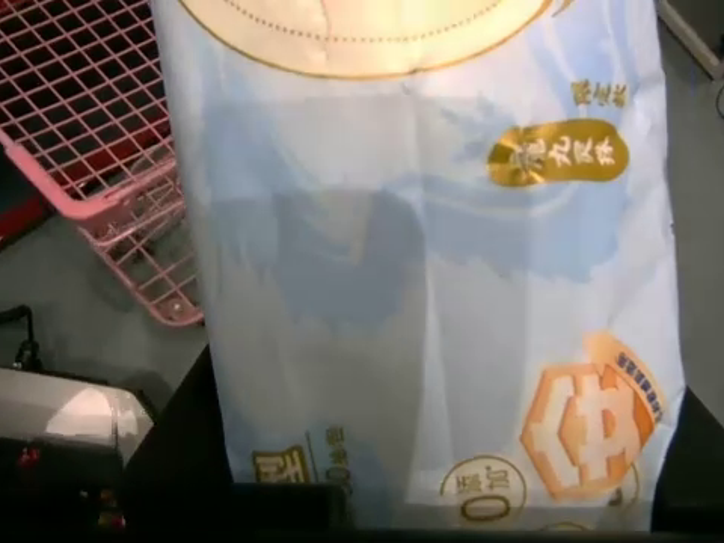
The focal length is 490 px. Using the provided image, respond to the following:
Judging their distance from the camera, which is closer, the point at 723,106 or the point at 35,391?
the point at 35,391

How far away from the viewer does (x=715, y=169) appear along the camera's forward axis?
4.982 feet

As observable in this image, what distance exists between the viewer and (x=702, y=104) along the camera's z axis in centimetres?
154.9

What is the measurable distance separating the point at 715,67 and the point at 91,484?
80.46 inches

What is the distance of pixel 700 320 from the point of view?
1.402 metres

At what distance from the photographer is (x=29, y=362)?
844 millimetres

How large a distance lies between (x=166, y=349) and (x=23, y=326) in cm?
27.1

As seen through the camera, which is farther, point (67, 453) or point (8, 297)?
point (8, 297)

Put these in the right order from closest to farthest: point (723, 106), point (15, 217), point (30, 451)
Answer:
point (30, 451), point (15, 217), point (723, 106)

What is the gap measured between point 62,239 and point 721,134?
1891 mm

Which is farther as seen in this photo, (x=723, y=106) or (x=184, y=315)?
(x=723, y=106)

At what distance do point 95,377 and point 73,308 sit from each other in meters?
0.147

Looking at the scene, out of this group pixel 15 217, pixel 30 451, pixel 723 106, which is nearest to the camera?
pixel 30 451

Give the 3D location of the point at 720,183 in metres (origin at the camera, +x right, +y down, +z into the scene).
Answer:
(1.133, -0.279, 1.515)

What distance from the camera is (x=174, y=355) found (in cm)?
104.6

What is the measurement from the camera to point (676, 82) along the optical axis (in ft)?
4.980

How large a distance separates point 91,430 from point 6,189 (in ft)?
1.693

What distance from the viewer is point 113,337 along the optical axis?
3.332ft

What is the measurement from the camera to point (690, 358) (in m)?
1.360

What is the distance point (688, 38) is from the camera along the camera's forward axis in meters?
1.590

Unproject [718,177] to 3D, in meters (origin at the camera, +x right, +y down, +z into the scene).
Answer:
(1.131, -0.299, 1.518)

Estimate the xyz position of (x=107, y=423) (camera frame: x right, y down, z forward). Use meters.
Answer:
(-0.408, 0.244, 0.796)

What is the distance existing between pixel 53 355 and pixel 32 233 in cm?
24.9
